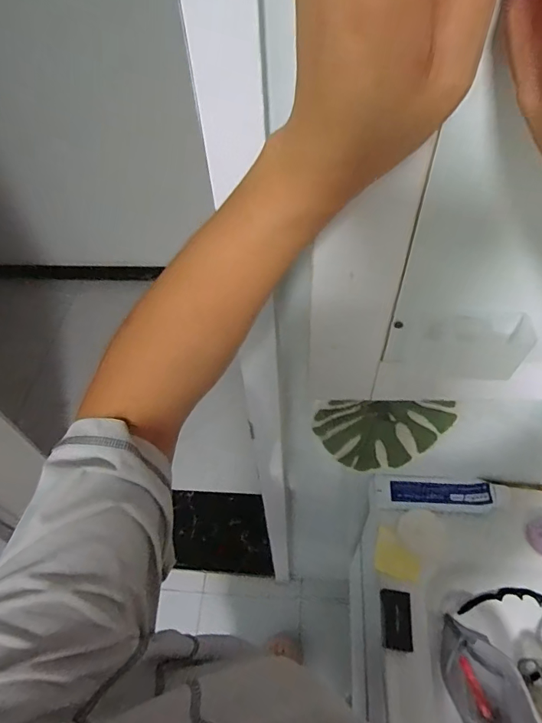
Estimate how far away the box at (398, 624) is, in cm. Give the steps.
Edge pixels: (395, 590), (398, 652)
Physical span ≈ 8.0 cm
Apparent span = sqrt((398 - 395)^2 + (652 - 590)^2) = 62 px
Focal length ≈ 450 px
Distance = focal length * physical span / apparent span = 450 * 8.0 / 62 = 58.1 cm
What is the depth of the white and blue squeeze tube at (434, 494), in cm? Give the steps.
Edge pixels: (374, 491), (495, 497)
Physical span ≈ 18.3 cm
Apparent span = sqrt((495 - 374)^2 + (497 - 491)^2) = 121 px
Distance = focal length * physical span / apparent span = 450 * 18.3 / 121 = 68.1 cm
